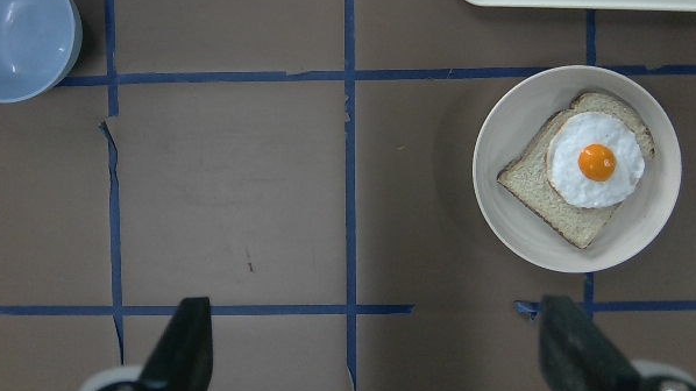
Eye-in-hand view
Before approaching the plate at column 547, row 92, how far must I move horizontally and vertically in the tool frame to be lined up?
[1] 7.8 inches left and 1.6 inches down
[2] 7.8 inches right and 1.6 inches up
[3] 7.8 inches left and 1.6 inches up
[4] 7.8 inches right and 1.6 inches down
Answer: 2
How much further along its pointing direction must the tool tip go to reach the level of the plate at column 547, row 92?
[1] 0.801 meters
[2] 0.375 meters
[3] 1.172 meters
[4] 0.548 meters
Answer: 2
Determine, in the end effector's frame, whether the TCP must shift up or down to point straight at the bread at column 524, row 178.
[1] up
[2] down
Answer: 2
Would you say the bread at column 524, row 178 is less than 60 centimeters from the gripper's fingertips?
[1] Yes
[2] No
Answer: 1
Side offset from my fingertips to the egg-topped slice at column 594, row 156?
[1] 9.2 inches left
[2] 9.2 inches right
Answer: 2
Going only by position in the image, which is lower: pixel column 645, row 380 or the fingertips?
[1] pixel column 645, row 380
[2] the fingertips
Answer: 1
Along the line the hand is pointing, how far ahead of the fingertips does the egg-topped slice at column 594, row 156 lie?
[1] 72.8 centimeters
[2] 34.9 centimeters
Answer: 2
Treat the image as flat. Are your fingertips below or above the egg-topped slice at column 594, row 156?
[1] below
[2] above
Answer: 1
